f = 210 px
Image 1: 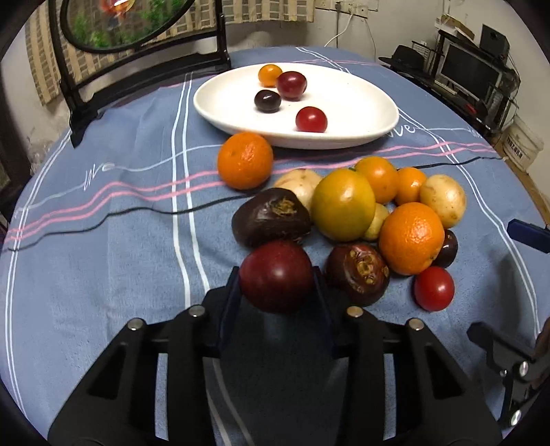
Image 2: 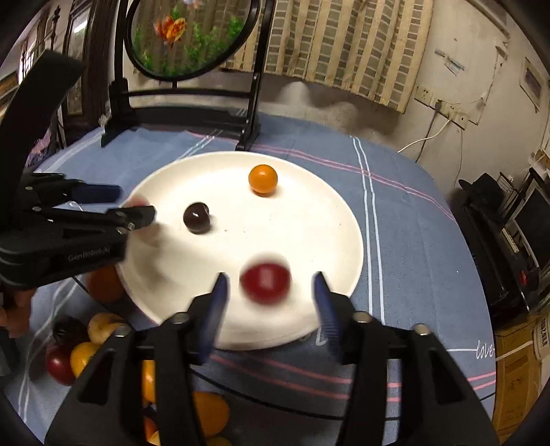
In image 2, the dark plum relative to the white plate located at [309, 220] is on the left.
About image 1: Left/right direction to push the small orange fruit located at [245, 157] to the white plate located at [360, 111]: right.
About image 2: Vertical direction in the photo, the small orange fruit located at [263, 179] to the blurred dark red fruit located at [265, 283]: down.
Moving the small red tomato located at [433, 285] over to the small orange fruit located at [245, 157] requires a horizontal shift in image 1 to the left.
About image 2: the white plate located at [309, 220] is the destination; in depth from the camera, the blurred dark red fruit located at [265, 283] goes farther
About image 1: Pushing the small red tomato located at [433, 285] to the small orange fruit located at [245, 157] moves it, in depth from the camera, farther
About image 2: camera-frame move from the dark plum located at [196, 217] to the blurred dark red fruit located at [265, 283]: 7cm to the right, 5cm down and 5cm back
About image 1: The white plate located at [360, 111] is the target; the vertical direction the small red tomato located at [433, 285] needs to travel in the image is up.
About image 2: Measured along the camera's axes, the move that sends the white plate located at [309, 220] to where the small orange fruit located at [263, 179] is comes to 6cm to the left, 5cm up and 1cm forward.
